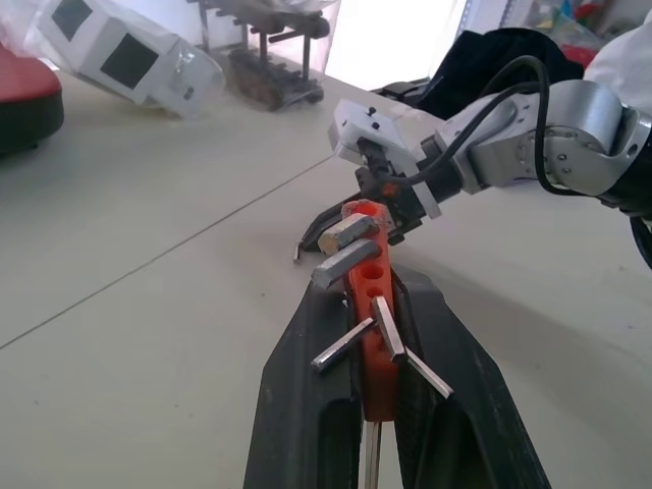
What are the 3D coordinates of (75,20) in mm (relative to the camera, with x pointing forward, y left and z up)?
(387, 248, 223)

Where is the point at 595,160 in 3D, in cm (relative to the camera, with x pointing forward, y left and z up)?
(25.1, -16.9, 5.5)

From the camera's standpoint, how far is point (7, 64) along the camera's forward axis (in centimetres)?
35.3

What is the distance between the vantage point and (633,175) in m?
0.251

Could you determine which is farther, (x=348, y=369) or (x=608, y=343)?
(x=608, y=343)

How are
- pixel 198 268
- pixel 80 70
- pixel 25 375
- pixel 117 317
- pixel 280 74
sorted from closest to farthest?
pixel 25 375 → pixel 117 317 → pixel 198 268 → pixel 80 70 → pixel 280 74

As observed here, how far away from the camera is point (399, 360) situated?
64 millimetres

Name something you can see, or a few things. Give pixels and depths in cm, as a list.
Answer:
- orange hex key holder (372, 316): 7.4 cm

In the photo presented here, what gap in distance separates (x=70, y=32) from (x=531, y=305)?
507mm

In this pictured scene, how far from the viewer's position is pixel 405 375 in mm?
66

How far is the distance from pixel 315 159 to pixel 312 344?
43.9 centimetres

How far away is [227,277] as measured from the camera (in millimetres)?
305

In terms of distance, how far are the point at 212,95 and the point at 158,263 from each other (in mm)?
294

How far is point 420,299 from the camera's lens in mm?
76

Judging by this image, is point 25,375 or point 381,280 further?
point 25,375

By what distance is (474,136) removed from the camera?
0.943 feet

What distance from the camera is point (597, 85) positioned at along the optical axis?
253mm

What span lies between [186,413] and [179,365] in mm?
32
